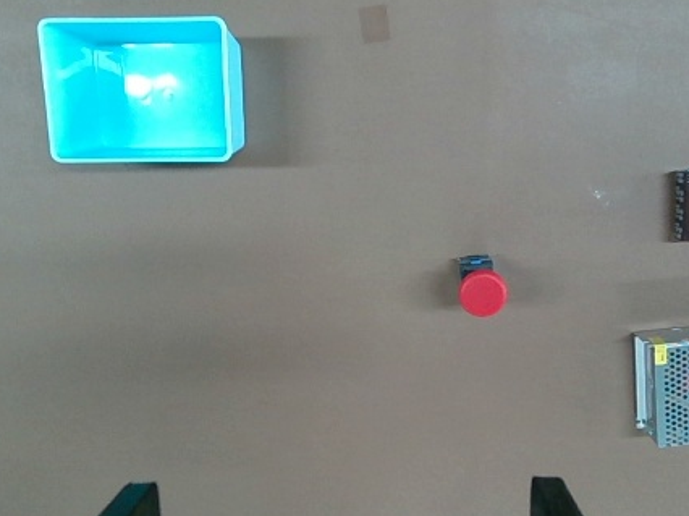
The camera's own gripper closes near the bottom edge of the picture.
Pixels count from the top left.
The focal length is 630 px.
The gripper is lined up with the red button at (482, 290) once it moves 0.09m to the right and 0.01m up.
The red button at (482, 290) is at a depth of 0.50m.
